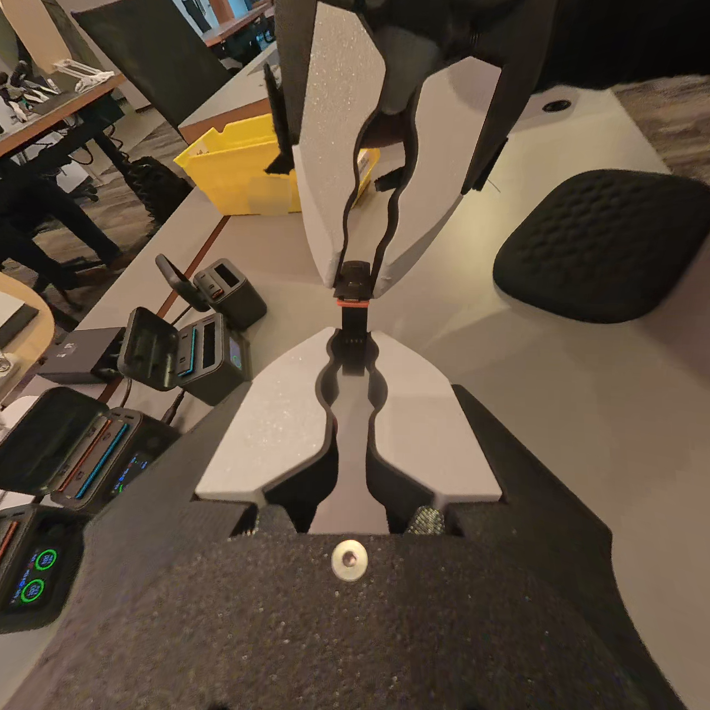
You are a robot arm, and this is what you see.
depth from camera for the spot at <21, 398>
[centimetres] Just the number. 38.7
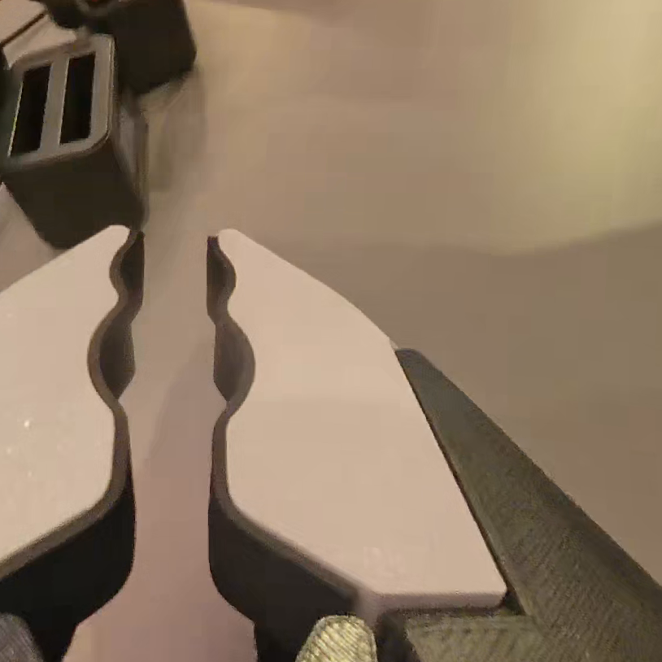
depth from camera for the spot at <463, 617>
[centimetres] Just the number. 6.9
